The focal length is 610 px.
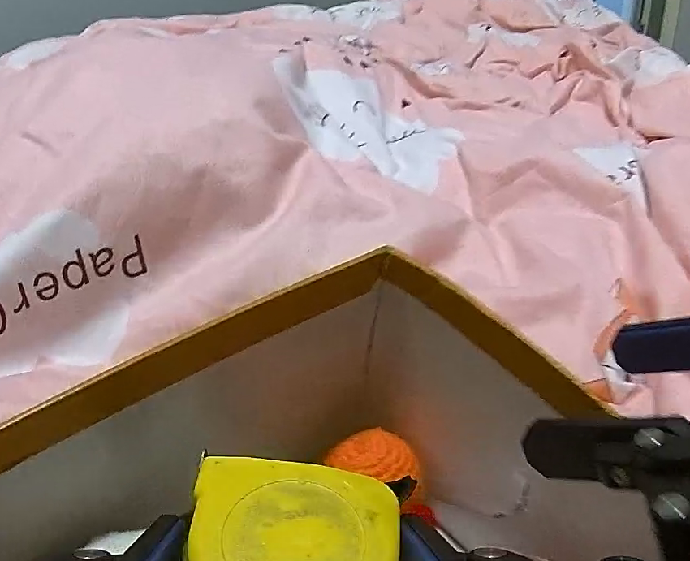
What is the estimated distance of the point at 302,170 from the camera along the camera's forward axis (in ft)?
1.330

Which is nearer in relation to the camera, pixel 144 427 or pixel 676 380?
pixel 144 427

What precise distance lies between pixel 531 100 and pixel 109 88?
46.8 cm

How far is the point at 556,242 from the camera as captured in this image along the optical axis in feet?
1.311

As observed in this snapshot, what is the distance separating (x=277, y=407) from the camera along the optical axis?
22.1 cm

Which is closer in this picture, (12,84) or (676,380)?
(676,380)

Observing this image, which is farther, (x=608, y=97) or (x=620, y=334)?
(x=608, y=97)

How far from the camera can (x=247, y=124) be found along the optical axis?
38.9 cm

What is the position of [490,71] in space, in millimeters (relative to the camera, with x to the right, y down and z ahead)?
(193, -279, 754)

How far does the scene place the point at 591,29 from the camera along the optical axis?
0.966 metres

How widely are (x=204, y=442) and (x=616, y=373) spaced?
212mm

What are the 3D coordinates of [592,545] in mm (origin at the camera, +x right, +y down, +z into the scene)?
(89, 89, 186)

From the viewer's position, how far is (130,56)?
1.423 ft

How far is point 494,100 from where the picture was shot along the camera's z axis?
66.2cm

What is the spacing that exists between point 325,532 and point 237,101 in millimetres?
334

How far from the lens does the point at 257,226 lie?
0.376 metres

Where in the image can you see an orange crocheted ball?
(375, 463)

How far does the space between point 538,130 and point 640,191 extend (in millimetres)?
135

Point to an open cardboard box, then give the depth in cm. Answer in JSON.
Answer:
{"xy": [135, 369], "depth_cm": 16.3}
